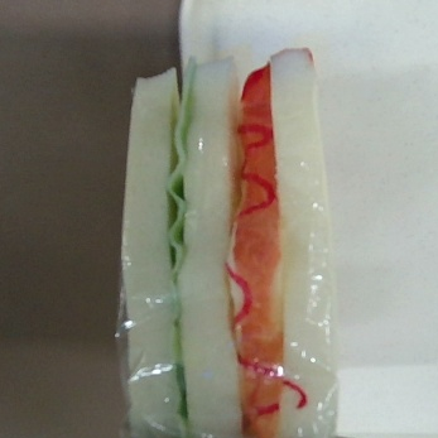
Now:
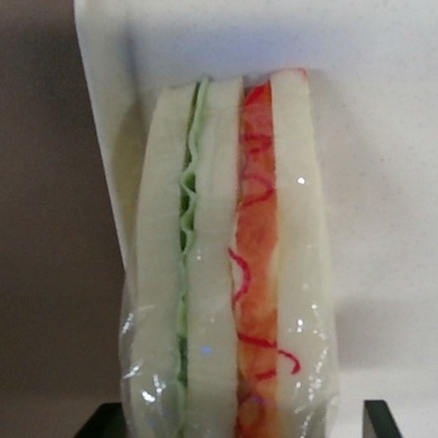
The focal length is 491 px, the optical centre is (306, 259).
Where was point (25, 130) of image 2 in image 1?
[120, 108]
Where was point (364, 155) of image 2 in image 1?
[391, 140]
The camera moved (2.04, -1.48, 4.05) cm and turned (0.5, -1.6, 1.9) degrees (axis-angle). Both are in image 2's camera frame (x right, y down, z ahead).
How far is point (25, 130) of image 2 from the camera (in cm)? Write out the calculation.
Match in image 1: (120, 108)
Lens distortion: small
Corrected for the turn = (120, 108) rotated by (-0.5, 1.6, -1.9) degrees = (131, 120)
Shift in x = 131 − 25 = 106 px
Pixels from centre = 131 − 306 = -175 px
Depth = (focal length × move right − pixels from centre × move ahead) ÷ shift = (491 × 2.04 − (-175) × 4.05) ÷ 106 = (1001.64 − (-708.75)) ÷ 106 = 1710.39 ÷ 106 = 16.1 cm
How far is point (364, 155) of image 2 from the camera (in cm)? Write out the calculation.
Match in image 1: (391, 140)
Lens distortion: small
Corrected for the turn = (391, 140) rotated by (-0.5, 1.6, -1.9) degrees = (401, 141)
Shift in x = 401 − 364 = 37 px
Pixels from centre = 401 − 306 = 95 px
Depth = (focal length × move right − pixels from centre × move ahead) ÷ shift = (491 × 2.04 − 95 × 4.05) ÷ 37 = (1001.64 − 384.75) ÷ 37 = 616.89 ÷ 37 = 16.7 cm
